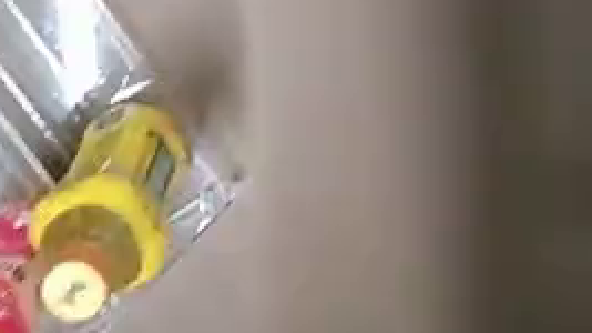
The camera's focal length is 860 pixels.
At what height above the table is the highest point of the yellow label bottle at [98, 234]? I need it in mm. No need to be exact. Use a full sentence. The top of the yellow label bottle at [98, 234] is 218 mm above the table.
